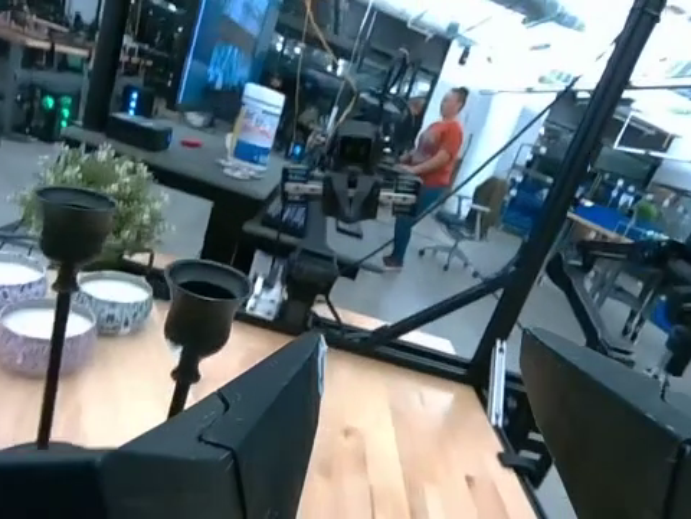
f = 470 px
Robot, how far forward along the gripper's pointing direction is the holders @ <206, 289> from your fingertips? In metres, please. around 0.066 metres
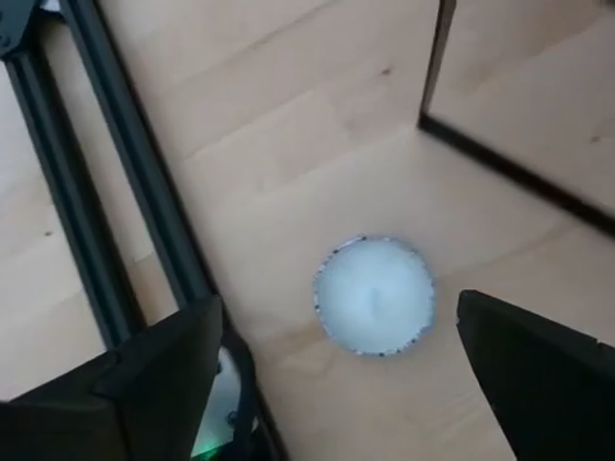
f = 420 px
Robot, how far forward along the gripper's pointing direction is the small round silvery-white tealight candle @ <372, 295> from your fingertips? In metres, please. around 0.084 metres
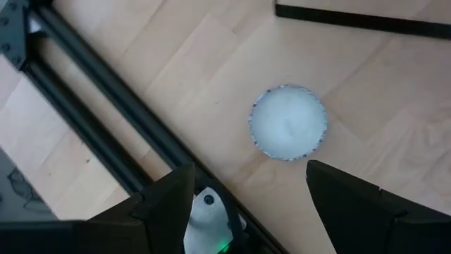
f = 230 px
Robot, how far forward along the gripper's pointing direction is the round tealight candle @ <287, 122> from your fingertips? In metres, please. around 0.070 metres
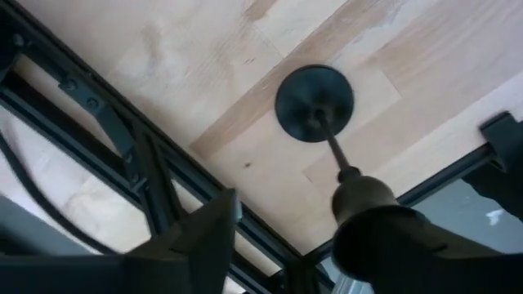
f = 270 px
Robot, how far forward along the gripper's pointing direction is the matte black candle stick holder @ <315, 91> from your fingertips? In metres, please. around 0.127 metres
